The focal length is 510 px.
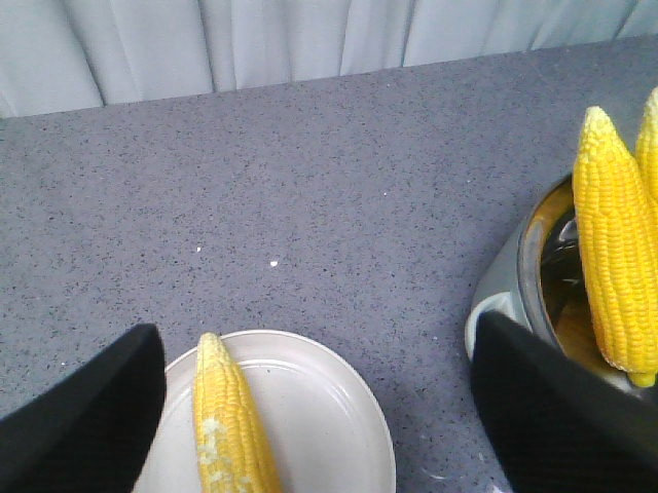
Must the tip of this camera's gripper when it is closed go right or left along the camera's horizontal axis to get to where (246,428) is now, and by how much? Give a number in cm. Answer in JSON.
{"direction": "left", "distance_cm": 4.6}

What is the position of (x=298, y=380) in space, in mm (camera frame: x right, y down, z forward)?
(-12, 123, 404)

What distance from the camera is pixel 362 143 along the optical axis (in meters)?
0.574

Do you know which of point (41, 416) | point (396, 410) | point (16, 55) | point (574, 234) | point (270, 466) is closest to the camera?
point (41, 416)

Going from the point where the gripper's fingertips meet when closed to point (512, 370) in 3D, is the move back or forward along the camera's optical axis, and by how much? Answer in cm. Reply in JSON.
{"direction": "back", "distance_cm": 1.8}

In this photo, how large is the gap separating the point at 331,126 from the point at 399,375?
29.6 centimetres

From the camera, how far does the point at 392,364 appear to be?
16.64 inches

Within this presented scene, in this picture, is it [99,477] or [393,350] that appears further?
[393,350]

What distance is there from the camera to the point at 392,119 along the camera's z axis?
0.597 meters

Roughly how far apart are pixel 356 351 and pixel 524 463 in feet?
1.099

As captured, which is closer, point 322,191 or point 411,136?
point 322,191

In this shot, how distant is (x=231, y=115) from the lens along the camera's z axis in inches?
23.50

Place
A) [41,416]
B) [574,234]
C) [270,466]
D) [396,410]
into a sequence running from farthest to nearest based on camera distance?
[396,410] → [574,234] → [270,466] → [41,416]

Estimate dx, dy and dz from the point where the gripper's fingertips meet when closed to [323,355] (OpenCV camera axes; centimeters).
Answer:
(0.7, 7.3, 28.0)

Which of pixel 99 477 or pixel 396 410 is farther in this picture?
pixel 396 410

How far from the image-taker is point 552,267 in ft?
1.285

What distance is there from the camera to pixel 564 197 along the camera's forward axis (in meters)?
0.355

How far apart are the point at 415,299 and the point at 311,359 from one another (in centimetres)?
11.6

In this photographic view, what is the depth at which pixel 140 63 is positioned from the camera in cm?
56.6

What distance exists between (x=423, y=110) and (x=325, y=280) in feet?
0.860

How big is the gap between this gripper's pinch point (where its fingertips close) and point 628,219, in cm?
28.8

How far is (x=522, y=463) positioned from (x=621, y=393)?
0.091 ft

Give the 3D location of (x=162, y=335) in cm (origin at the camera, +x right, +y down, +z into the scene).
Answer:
(-12.8, 9.4, 43.4)

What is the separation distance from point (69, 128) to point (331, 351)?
0.397m

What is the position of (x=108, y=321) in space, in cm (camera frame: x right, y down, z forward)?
(-17.6, 8.4, 44.0)

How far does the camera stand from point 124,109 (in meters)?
0.598

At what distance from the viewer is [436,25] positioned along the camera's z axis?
613 mm
